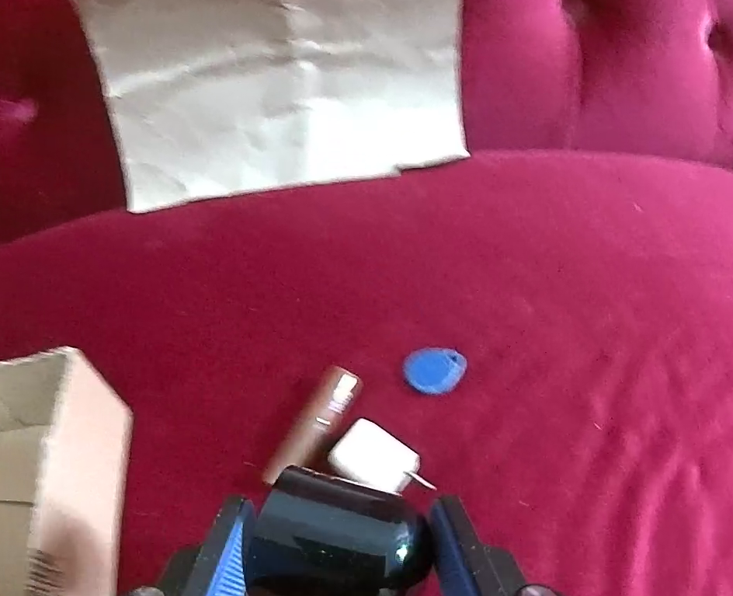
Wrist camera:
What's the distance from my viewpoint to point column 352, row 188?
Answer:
The camera is 39.2 cm from point column 352, row 188.
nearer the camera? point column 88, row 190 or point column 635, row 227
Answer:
Point column 635, row 227 is the nearer one.
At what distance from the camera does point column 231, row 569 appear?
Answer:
Around 8.3 cm.
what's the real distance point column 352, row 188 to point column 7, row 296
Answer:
They're about 33.4 cm apart.
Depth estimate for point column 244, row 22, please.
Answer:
The depth is 33.6 cm.
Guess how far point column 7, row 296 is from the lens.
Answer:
36.0 cm from the camera.
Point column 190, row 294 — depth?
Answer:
Approximately 32.7 cm.
